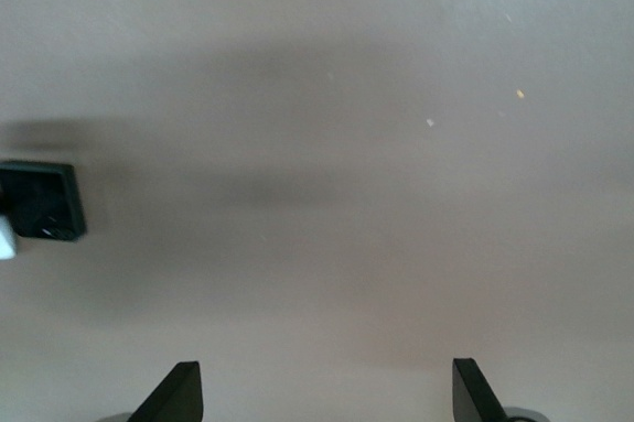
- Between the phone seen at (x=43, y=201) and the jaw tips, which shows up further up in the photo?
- The phone seen at (x=43, y=201) is further up in the photo.
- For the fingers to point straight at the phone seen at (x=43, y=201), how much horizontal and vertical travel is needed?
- Lining up the fingers on the phone seen at (x=43, y=201) means moving them 30.3 centimetres left and 4.0 centimetres up.
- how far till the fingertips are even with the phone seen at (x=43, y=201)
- Only counting the approach direction, the phone seen at (x=43, y=201) is forward of the fingertip plane by 27.4 centimetres.
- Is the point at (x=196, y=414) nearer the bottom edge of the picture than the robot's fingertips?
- Yes.
